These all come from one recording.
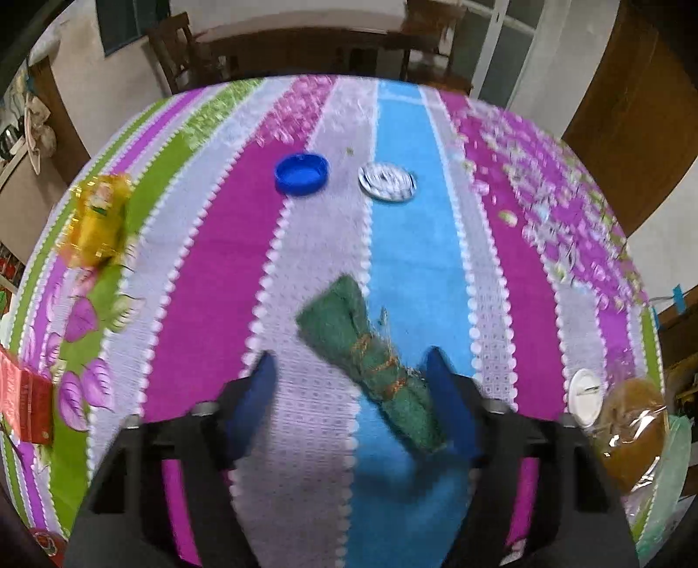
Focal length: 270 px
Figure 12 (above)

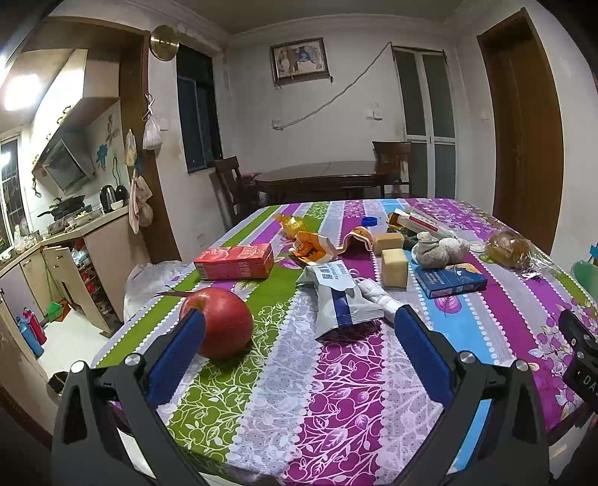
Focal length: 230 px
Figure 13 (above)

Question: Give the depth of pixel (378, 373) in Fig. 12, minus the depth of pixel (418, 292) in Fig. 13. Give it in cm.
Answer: -14.5

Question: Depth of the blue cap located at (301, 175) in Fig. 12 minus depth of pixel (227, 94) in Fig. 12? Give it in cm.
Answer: -8.9

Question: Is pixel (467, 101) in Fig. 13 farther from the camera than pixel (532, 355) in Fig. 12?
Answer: yes

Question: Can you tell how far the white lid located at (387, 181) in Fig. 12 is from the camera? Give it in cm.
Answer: 18.3

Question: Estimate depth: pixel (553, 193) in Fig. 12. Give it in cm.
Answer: 21.5

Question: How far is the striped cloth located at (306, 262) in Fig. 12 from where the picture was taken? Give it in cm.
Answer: 15.4

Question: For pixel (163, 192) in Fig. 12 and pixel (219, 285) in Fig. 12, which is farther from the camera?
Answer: pixel (163, 192) in Fig. 12

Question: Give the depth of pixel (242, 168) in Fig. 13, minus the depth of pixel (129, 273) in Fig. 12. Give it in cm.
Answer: 234.1

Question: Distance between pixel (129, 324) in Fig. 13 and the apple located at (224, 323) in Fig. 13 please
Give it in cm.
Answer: 21.1

